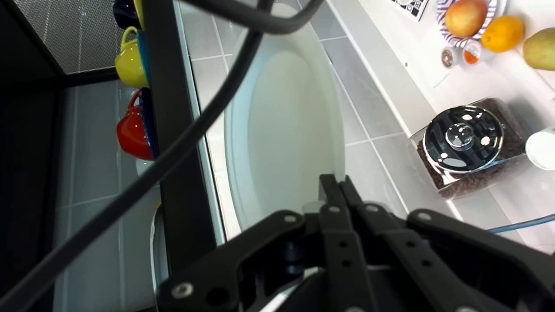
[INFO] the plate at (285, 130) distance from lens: 22.4 cm
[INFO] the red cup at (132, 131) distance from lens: 49.1 cm
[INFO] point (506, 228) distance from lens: 51.2 cm
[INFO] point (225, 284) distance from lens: 8.8 cm
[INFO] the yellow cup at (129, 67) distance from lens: 57.2 cm
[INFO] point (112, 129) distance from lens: 81.3 cm
